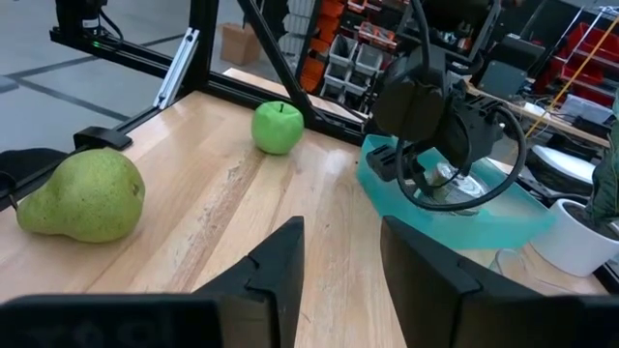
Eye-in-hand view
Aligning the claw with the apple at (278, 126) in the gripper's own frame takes 5.9 centimetres left and 3.6 centimetres down.
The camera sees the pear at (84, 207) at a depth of 24.4 centimetres.
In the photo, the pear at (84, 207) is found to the left of the gripper.
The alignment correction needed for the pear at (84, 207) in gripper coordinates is 18.9 centimetres left and 5.3 centimetres down.
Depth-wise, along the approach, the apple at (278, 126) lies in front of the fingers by 35.4 centimetres.
